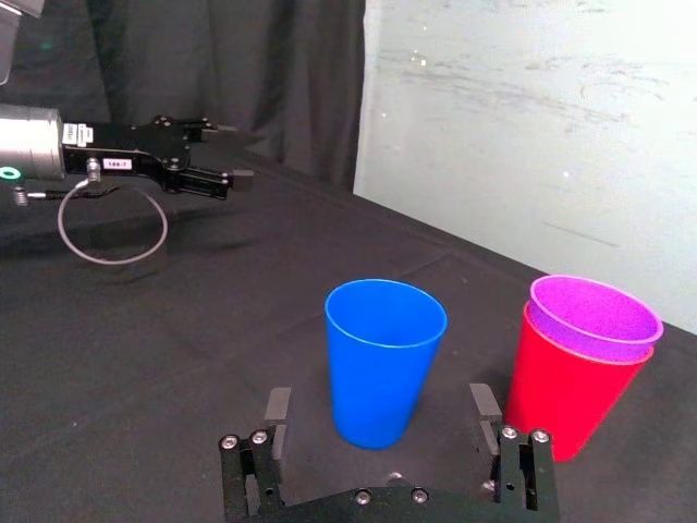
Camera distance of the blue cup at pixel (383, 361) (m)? around 0.206 m
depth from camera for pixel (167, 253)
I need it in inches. around 16.8 in
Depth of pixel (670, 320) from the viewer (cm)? around 64.3 cm
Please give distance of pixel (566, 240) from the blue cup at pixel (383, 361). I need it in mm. around 624 mm
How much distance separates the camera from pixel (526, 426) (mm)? around 245 mm
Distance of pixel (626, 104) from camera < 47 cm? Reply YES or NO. NO
